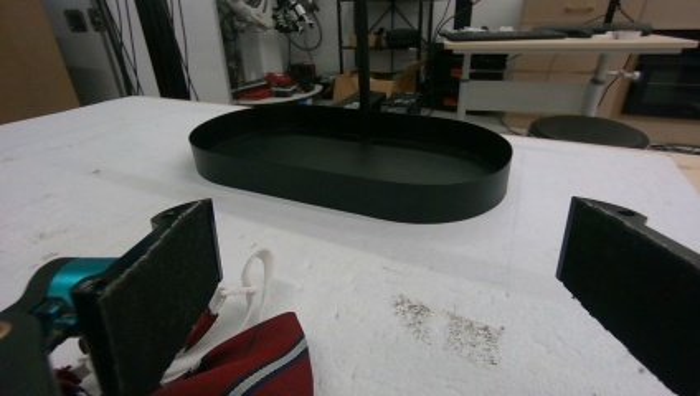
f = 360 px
[INFO] sensor-to-bow near (250, 365) distance: 13.1 centimetres
[INFO] farther object (the dark speckled stain near (449, 324) | the strap near (251, 274)): the strap
[INFO] straight-line distance the strap near (251, 274) to the dark speckled stain near (449, 324): 10.8 centimetres
[INFO] closest to lens, the spot at pixel (387, 236) or the spot at pixel (96, 193): the spot at pixel (387, 236)
[INFO] estimated depth of the spot at pixel (48, 192): 30.6 centimetres
[INFO] the spot at pixel (537, 68) depth value: 218.6 centimetres
